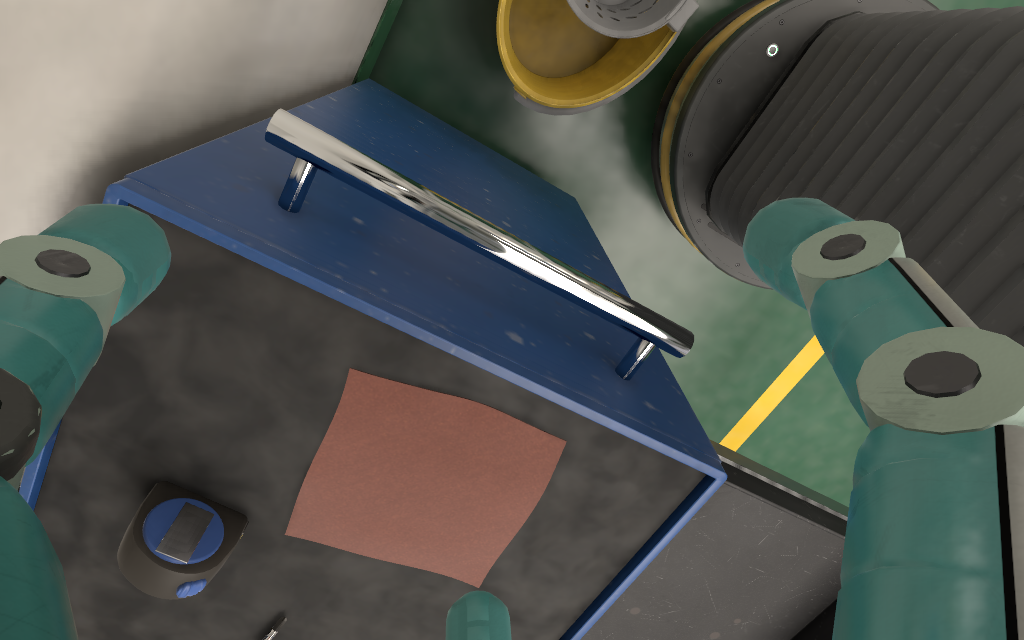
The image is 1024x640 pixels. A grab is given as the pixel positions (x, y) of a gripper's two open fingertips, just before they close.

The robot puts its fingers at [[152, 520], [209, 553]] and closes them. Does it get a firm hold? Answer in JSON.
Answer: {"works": false, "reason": "too_narrow"}

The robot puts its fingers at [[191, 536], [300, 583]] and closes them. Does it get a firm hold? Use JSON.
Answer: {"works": false, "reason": "finger_hits_object"}

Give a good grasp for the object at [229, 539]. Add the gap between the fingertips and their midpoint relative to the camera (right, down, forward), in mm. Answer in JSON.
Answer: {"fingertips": [[115, 521], [233, 569]], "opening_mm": 86, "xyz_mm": [-240, 162, 421]}

